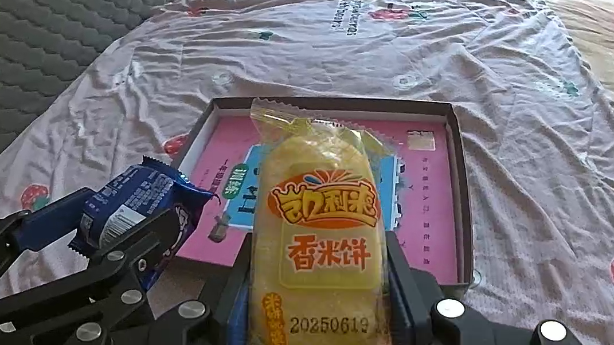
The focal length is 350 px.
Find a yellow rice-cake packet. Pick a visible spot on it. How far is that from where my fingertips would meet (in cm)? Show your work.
Where the fingertips would meet: at (325, 248), depth ≈ 12.9 cm
Yellow rice-cake packet: at (317, 297), depth ≈ 8.6 cm
Ahead = object depth - fingertip depth = 8.6 - 12.9 = -4.3 cm
Right of the fingertips ≈ -0.2 cm
Down from the fingertips ≈ 0.2 cm
Distance = √(ahead² + right² + down²) = √((-4.3)² + (-0.2)² + 0.2²) = 4.3 cm
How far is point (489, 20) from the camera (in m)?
0.606
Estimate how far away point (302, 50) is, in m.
0.552
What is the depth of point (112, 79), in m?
0.570
